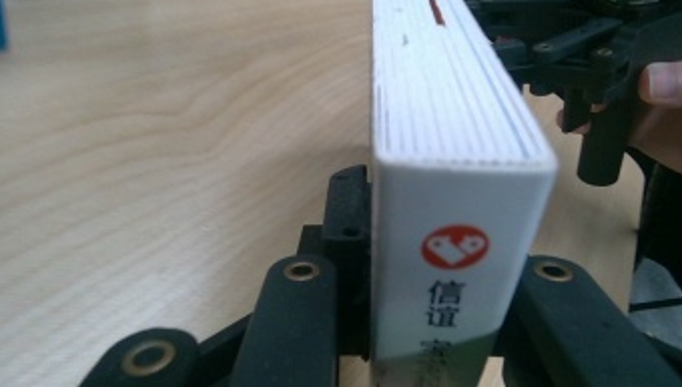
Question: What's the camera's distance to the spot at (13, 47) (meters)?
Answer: It's roughly 0.188 meters from the lens.

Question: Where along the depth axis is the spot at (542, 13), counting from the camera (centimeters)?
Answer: Somewhere near 22.0 centimeters.

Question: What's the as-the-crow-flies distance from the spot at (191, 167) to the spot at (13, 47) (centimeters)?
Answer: Just about 9.2 centimeters.

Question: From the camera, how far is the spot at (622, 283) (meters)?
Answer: The depth is 0.285 meters.

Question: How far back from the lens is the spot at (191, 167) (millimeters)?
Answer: 192 millimeters.

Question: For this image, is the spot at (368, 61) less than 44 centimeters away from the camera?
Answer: Yes

